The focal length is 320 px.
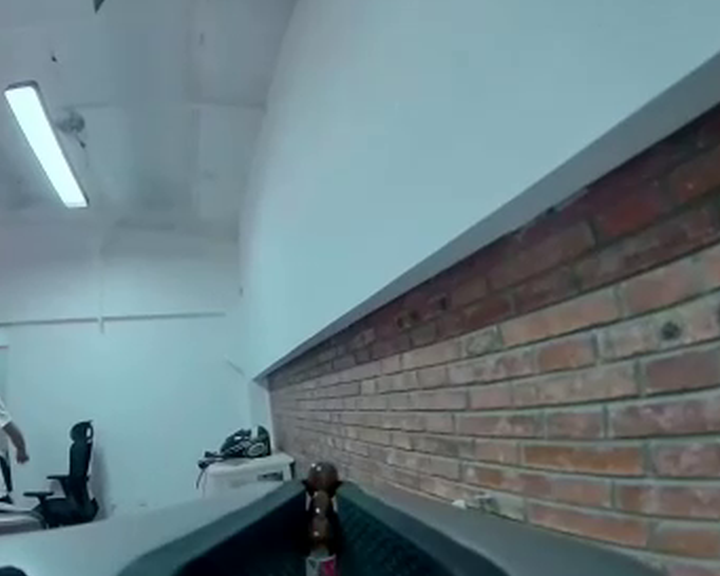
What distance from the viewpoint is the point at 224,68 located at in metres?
1.673

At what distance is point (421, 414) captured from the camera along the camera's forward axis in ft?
2.688

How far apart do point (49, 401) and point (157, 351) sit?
1165 mm

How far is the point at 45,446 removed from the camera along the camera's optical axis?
5.970 feet

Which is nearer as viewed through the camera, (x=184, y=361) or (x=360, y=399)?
(x=360, y=399)

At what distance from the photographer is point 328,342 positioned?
142.3cm

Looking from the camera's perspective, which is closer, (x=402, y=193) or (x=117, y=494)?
(x=402, y=193)

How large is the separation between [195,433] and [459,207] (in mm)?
2935

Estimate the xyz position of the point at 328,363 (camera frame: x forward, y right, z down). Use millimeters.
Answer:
(1426, -142, 347)

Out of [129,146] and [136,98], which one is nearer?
[136,98]

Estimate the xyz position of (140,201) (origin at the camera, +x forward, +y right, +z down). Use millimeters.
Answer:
(2625, -2061, -892)

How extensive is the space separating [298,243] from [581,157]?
111.0cm

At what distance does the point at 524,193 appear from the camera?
0.427 meters

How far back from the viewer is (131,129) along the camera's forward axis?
187.3cm

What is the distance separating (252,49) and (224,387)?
2.691 m

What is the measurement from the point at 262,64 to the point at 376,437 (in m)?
2.106

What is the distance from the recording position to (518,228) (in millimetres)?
579

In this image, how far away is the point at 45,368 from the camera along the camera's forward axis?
2.061m

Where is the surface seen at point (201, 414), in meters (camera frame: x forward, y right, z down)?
(2.557, -1.449, 1.152)

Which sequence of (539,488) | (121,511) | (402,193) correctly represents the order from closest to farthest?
1. (539,488)
2. (402,193)
3. (121,511)

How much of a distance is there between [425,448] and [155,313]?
2876 millimetres

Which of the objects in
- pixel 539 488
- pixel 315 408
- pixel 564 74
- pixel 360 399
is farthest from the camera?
pixel 315 408

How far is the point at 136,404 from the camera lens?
2.339m
